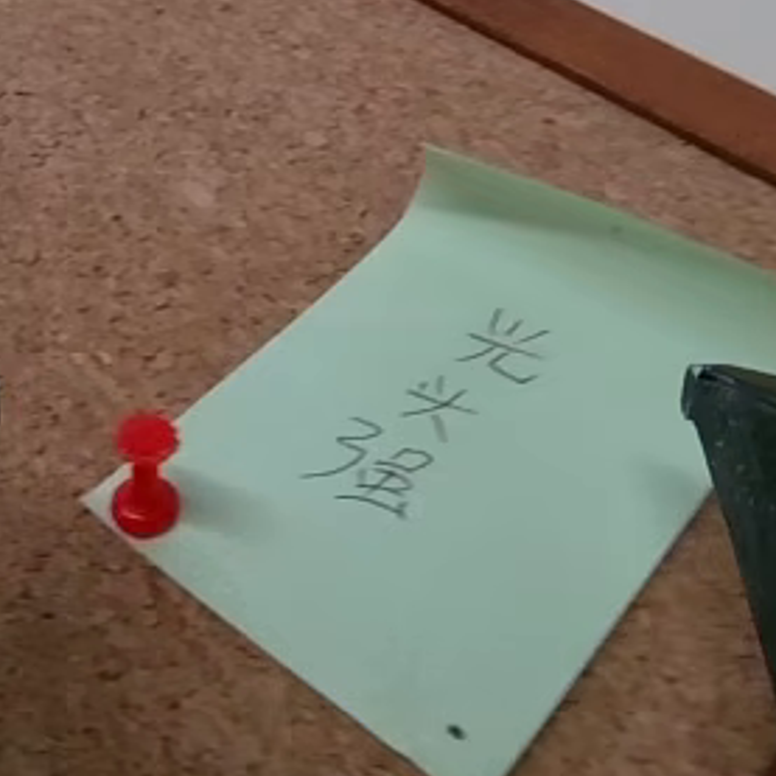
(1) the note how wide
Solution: 5.0 centimetres
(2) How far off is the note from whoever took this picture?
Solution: 11.8 centimetres
